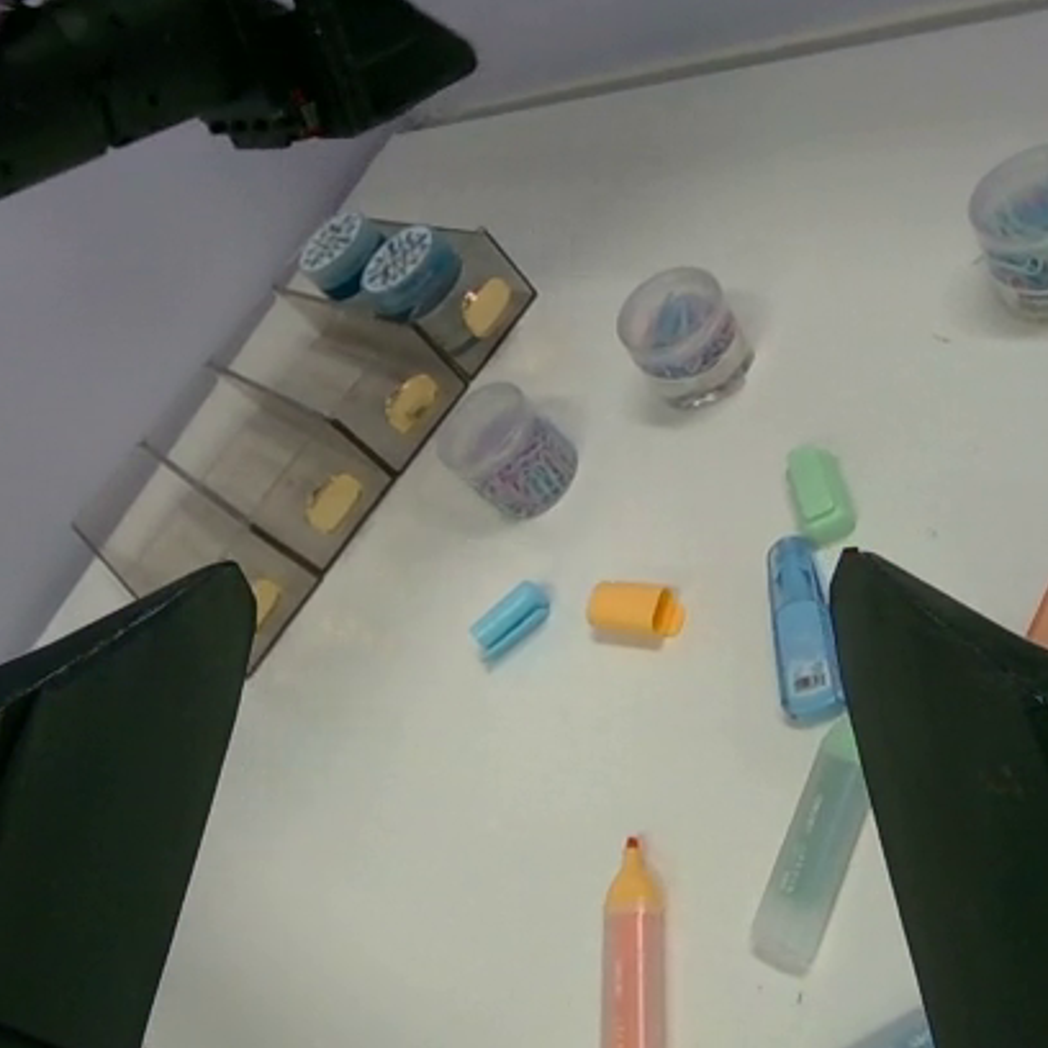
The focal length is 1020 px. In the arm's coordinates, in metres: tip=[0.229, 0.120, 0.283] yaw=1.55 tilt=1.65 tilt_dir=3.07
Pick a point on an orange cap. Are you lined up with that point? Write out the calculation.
Orange cap: at (635, 612)
Where the gripper would land, going straight down: (1015, 1029)
Error right in the picture ≈ -0.109 m
Error up in the picture ≈ 0.185 m
Picture right, in the arm's axes = (cos(yaw), sin(yaw)) = (cos(1.55), sin(1.55)) = (0.021, 1.000)
Picture up, in the arm's axes = (-sin(yaw), cos(yaw)) = (-1.000, 0.021)
Move = error right × picture right + error up × picture up = -0.109 × (0.021, 1.000) + 0.185 × (-1.000, 0.021) = (-0.187, -0.105) m
Goal = tip + move = (0.229, 0.120) + (-0.187, -0.105) = (0.042, 0.015) m
Length of the move = √((-0.187)² + (-0.105)²) = 0.214 m
Lined up (within 0.02 m)? 0.214 ≥ 0.02, so no
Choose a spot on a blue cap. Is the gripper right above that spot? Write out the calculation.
Blue cap: at (512, 617)
Where the gripper would land, going straight down: (1015, 1029)
Error right in the picture ≈ -0.178 m
Error up in the picture ≈ 0.210 m
Picture right, in the arm's axes = (cos(yaw), sin(yaw)) = (cos(1.55), sin(1.55)) = (0.021, 1.000)
Picture up, in the arm's axes = (-sin(yaw), cos(yaw)) = (-1.000, 0.021)
Move = error right × picture right + error up × picture up = -0.178 × (0.021, 1.000) + 0.210 × (-1.000, 0.021) = (-0.214, -0.174) m
Goal = tip + move = (0.229, 0.120) + (-0.214, -0.174) = (0.015, -0.054) m
Length of the move = √((-0.214)² + (-0.174)²) = 0.276 m
Lined up (within 0.02 m)? 0.276 ≥ 0.02, so no
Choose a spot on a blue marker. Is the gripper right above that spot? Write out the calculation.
Blue marker: at (800, 628)
Where the gripper would land, going straight down: (1015, 1029)
Error right in the picture ≈ -0.036 m
Error up in the picture ≈ 0.151 m
Picture right, in the arm's axes = (cos(yaw), sin(yaw)) = (cos(1.55), sin(1.55)) = (0.021, 1.000)
Picture up, in the arm's axes = (-sin(yaw), cos(yaw)) = (-1.000, 0.021)
Move = error right × picture right + error up × picture up = -0.036 × (0.021, 1.000) + 0.151 × (-1.000, 0.021) = (-0.152, -0.033) m
Goal = tip + move = (0.229, 0.120) + (-0.152, -0.033) = (0.077, 0.087) m
Length of the move = √((-0.152)² + (-0.033)²) = 0.156 m
Lined up (within 0.02 m)? 0.156 ≥ 0.02, so no
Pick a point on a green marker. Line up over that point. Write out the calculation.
Green marker: at (807, 854)
Where the gripper would land, going straight down: (1015, 1029)
Error right in the picture ≈ -0.053 m
Error up in the picture ≈ 0.066 m
Picture right, in the arm's axes = (cos(yaw), sin(yaw)) = (cos(1.55), sin(1.55)) = (0.021, 1.000)
Picture up, in the arm's axes = (-sin(yaw), cos(yaw)) = (-1.000, 0.021)
Move = error right × picture right + error up × picture up = -0.053 × (0.021, 1.000) + 0.066 × (-1.000, 0.021) = (-0.067, -0.052) m
Goal = tip + move = (0.229, 0.120) + (-0.067, -0.052) = (0.162, 0.068) m
Length of the move = √((-0.067)² + (-0.052)²) = 0.085 m
Already lined up (within 0.02 m)? 0.085 ≥ 0.02, so no
